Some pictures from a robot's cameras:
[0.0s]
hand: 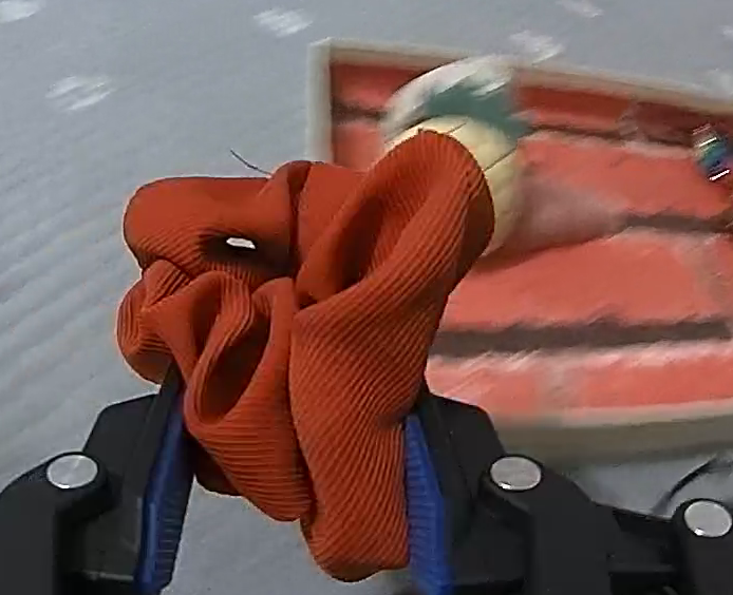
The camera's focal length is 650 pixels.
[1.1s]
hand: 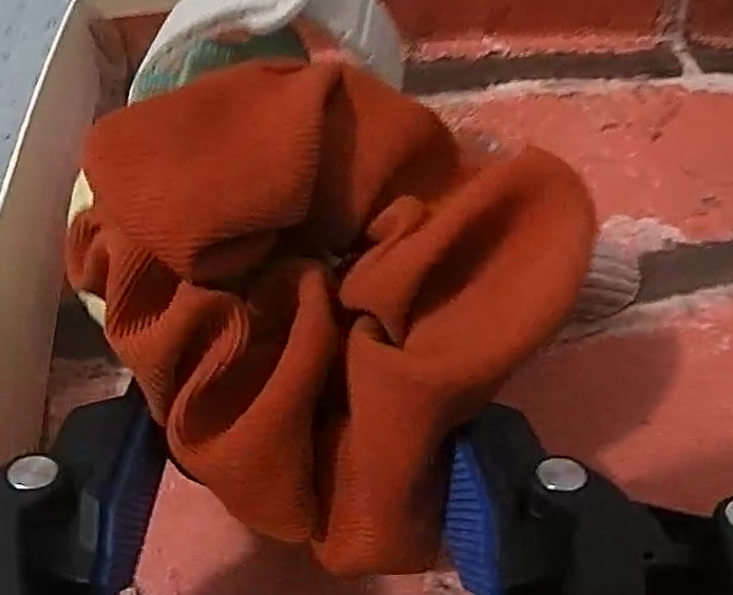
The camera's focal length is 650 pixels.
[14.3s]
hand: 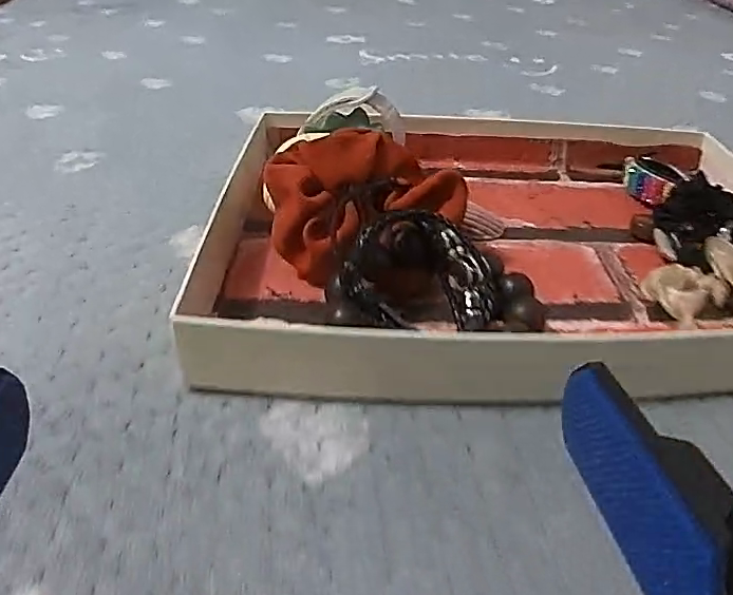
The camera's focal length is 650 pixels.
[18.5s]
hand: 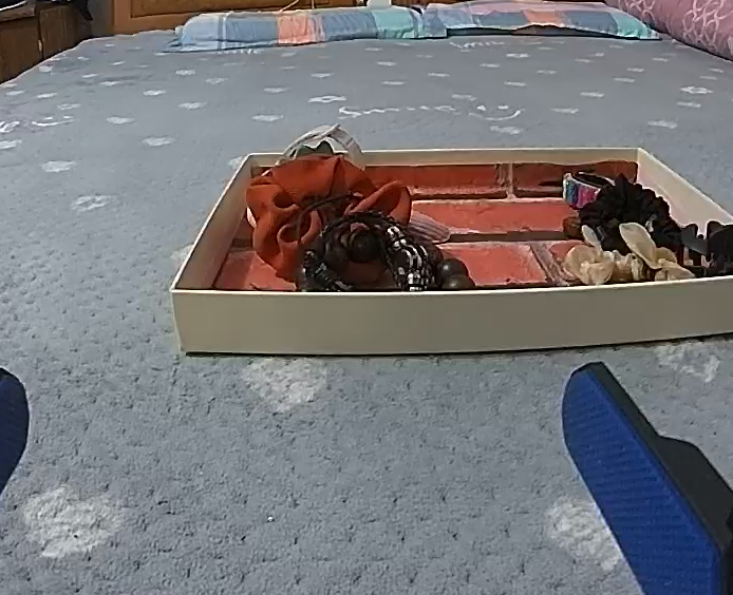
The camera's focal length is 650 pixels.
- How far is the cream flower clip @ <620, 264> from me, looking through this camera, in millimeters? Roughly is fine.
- 352 millimeters.
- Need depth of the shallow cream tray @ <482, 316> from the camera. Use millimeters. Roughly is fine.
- 305 millimeters.
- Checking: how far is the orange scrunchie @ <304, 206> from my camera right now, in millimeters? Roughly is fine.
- 379 millimeters.
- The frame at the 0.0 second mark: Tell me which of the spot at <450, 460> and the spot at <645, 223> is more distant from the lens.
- The spot at <645, 223>.
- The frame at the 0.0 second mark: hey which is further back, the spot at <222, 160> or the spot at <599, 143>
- The spot at <599, 143>.
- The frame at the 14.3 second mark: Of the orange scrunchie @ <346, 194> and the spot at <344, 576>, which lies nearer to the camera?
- The spot at <344, 576>.
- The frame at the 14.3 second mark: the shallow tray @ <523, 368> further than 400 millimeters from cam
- No.
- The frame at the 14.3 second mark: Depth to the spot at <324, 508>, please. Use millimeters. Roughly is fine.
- 211 millimeters.
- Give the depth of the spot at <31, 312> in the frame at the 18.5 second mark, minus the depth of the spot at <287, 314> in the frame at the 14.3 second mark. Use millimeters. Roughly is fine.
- 49 millimeters.
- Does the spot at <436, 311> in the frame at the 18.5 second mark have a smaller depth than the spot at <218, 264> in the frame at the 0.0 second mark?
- No.
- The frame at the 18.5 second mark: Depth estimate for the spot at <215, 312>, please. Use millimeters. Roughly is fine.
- 306 millimeters.
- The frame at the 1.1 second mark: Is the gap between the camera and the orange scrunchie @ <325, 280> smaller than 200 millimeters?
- Yes.
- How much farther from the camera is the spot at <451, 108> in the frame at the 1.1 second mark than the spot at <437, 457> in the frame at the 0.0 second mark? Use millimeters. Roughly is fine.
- 104 millimeters.
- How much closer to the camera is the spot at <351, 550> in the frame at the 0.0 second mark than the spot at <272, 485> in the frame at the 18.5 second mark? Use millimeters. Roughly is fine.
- 148 millimeters.
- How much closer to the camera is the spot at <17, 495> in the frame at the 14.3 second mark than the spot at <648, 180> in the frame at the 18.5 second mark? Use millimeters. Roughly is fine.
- 298 millimeters.
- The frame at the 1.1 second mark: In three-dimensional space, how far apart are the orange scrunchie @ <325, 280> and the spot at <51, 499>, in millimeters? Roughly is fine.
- 49 millimeters.
